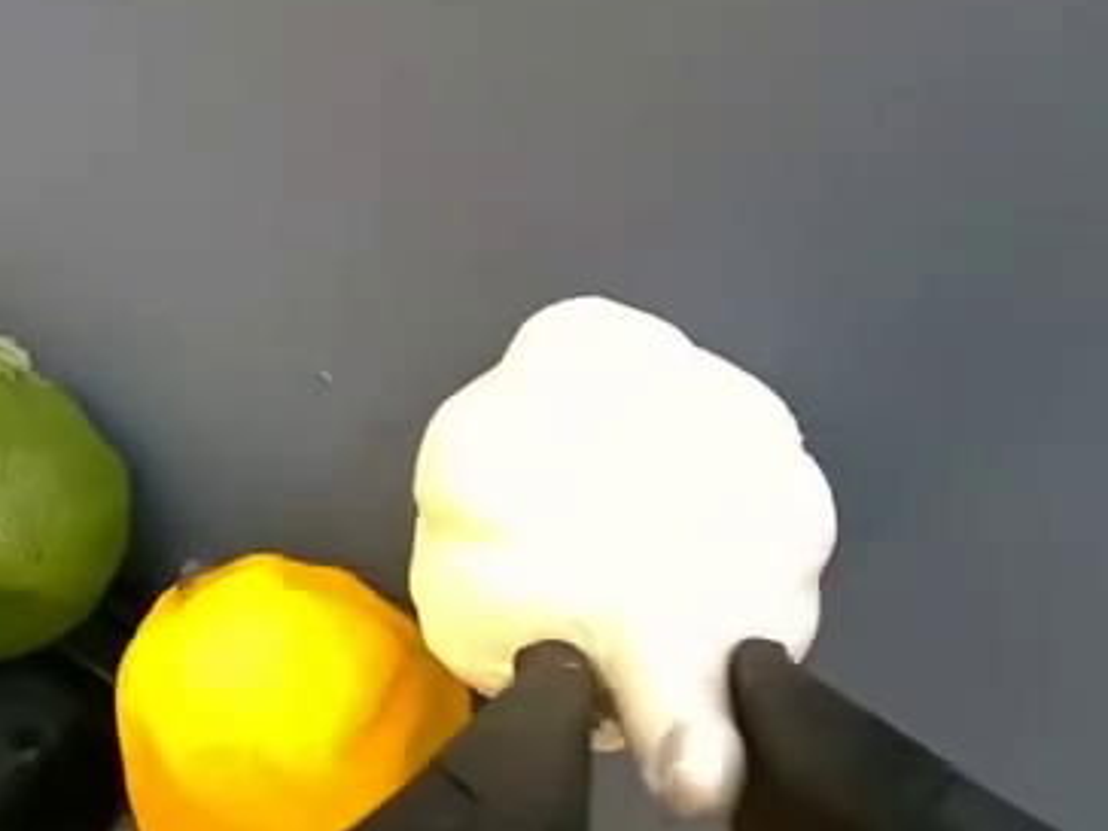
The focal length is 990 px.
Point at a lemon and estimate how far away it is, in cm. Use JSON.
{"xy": [278, 707], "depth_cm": 13.7}
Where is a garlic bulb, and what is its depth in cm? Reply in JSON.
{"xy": [616, 522], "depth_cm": 12.1}
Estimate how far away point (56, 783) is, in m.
0.160
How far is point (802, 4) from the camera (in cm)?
11.9
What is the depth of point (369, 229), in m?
0.144
